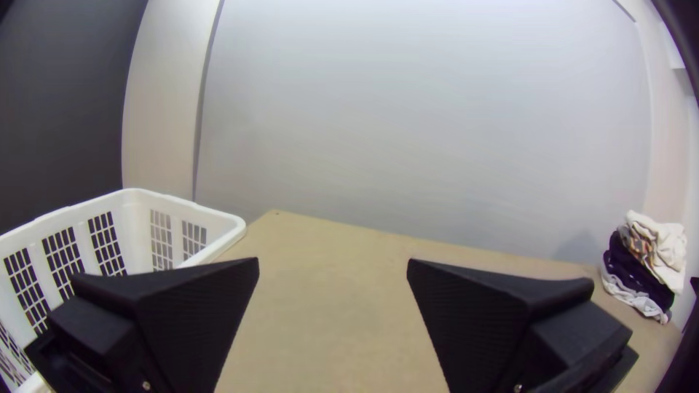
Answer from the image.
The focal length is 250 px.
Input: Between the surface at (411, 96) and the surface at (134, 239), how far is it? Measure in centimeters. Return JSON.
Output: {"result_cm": 81.8}
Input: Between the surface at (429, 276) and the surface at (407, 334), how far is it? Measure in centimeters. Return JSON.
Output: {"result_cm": 19.0}
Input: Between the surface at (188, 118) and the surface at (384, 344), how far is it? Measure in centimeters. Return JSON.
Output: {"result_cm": 86.1}
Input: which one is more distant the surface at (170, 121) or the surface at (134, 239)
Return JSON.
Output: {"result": "surface at (170, 121)"}
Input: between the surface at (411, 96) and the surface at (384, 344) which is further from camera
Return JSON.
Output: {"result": "surface at (411, 96)"}
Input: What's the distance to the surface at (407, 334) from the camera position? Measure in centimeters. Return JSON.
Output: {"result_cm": 23.5}
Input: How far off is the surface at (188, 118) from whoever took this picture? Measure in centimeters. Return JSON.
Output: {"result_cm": 73.0}
